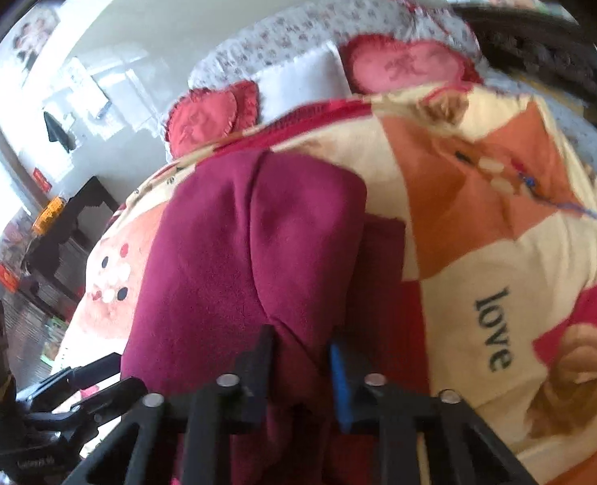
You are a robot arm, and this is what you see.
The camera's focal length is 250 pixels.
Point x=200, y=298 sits 143 millimetres from the camera.
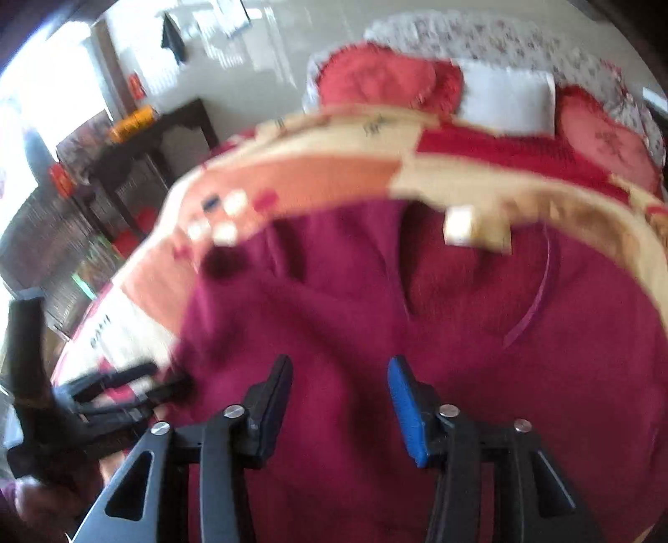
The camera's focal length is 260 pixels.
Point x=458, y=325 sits 138 millimetres from the camera.
